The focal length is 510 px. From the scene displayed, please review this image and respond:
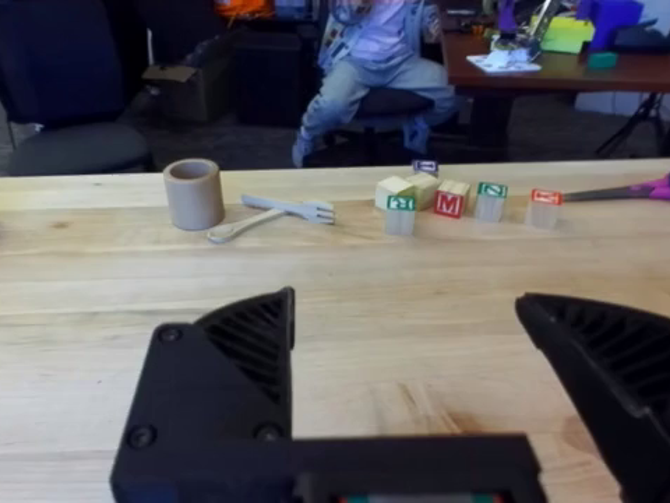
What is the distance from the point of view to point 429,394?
36.9 centimetres

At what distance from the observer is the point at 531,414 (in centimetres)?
35.8

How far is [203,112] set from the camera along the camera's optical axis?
314.8cm

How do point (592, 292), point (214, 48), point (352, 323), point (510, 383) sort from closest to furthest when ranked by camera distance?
1. point (510, 383)
2. point (352, 323)
3. point (592, 292)
4. point (214, 48)

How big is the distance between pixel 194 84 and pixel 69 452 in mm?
3063

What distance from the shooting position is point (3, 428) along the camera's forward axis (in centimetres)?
33.1

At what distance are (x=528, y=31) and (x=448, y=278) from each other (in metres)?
1.327

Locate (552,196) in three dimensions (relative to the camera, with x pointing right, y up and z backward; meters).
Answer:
(0.225, 0.057, -0.550)

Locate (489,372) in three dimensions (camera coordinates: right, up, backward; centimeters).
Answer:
(11.5, -9.0, -38.8)

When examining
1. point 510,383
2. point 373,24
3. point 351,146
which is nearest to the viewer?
point 510,383

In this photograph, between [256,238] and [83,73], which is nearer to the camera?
[256,238]

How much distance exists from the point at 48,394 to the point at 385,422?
244 mm

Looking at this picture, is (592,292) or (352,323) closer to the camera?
(352,323)

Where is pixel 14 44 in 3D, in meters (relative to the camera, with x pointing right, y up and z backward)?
(-1.149, 0.743, -1.754)

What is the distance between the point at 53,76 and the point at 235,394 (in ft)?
6.997

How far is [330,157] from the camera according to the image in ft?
8.547

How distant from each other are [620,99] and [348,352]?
11.360 ft

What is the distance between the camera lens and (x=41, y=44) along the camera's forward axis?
70.38 inches

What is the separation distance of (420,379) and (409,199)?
221 millimetres

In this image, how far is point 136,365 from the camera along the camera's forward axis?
381mm

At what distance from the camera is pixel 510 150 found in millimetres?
2852

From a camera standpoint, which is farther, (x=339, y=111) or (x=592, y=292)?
(x=339, y=111)

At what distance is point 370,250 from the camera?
516 mm
